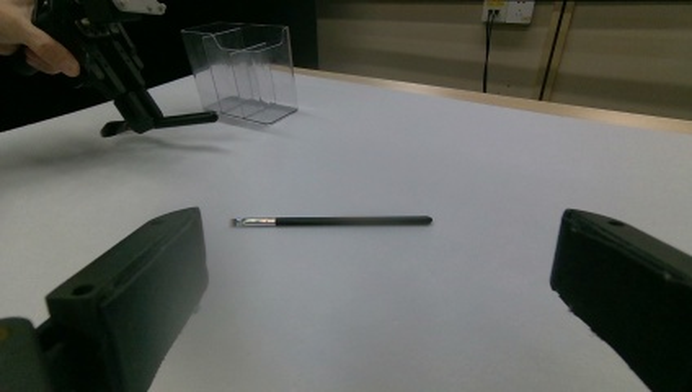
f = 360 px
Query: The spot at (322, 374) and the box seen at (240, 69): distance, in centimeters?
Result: 33.9
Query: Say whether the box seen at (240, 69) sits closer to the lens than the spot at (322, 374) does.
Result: No
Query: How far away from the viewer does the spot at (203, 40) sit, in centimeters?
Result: 40.8
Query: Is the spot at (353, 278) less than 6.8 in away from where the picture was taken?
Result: No
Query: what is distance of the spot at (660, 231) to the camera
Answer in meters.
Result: 0.234
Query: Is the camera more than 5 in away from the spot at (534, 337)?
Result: Yes
